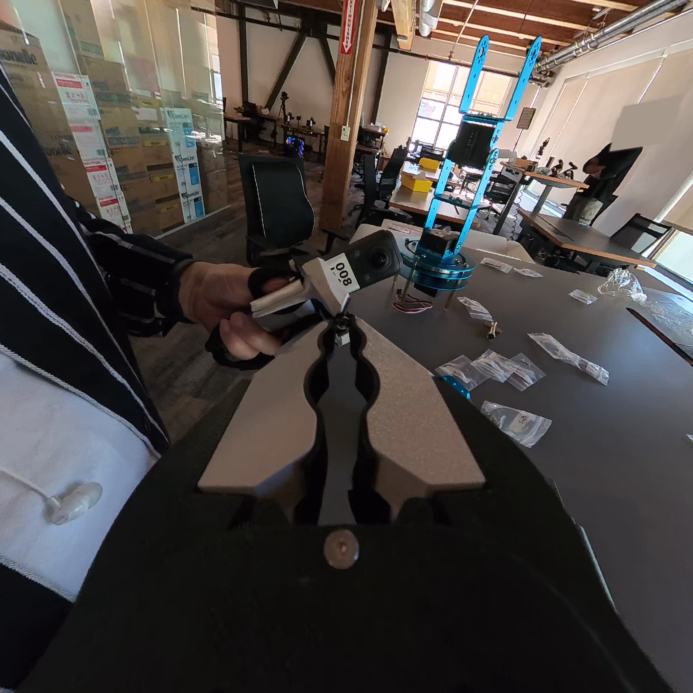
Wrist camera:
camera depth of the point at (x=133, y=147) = 2.36 m
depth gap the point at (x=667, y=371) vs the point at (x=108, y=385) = 0.23 m
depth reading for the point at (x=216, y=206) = 3.65 m
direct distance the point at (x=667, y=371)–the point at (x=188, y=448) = 0.61 m
